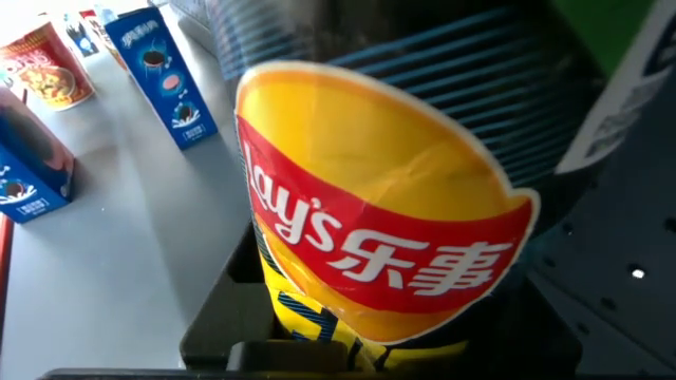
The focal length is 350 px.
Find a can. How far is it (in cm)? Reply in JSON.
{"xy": [40, 63], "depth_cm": 45.8}
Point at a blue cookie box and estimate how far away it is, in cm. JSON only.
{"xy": [139, 33], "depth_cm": 29.8}
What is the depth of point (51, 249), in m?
0.333
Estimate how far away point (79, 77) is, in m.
0.496
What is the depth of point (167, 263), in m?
0.295
